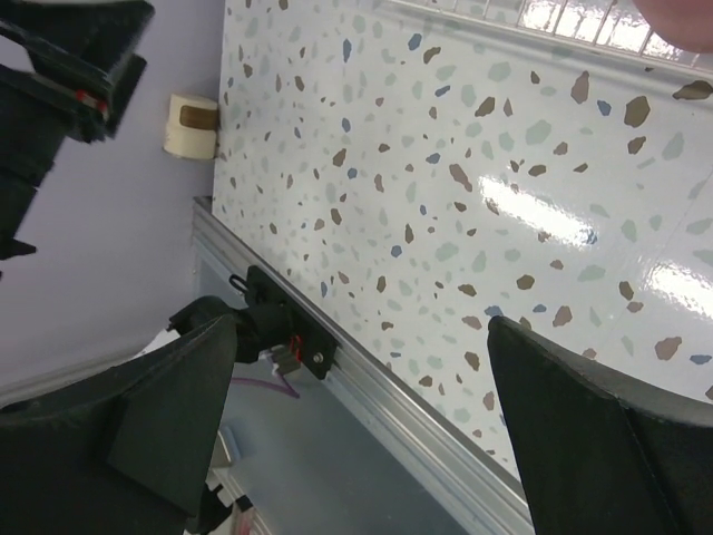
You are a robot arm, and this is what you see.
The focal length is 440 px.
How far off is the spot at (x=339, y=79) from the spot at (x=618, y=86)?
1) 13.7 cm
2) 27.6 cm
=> 2
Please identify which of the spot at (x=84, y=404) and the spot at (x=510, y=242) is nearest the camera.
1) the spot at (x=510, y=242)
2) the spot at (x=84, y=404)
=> 2
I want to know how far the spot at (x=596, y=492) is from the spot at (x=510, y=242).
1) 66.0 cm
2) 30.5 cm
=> 2
